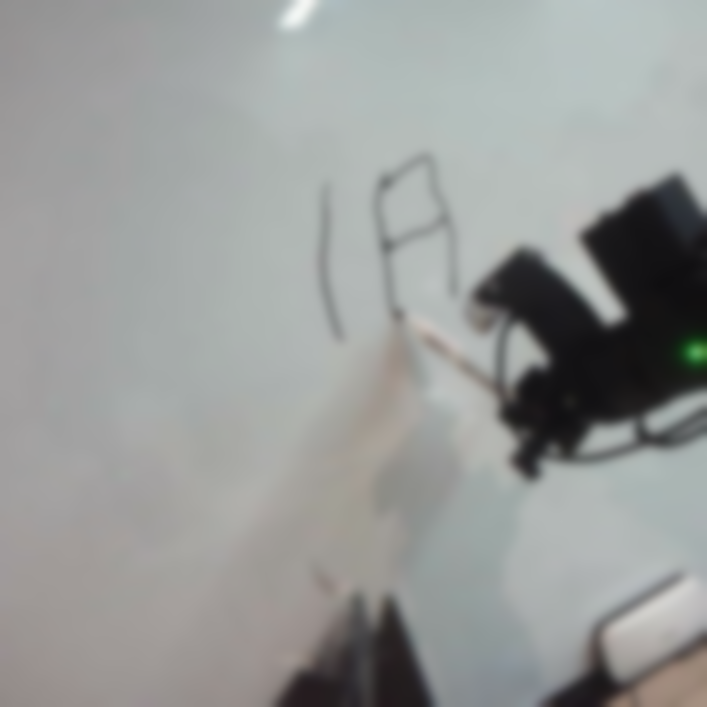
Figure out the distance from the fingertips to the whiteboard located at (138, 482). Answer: 445 mm
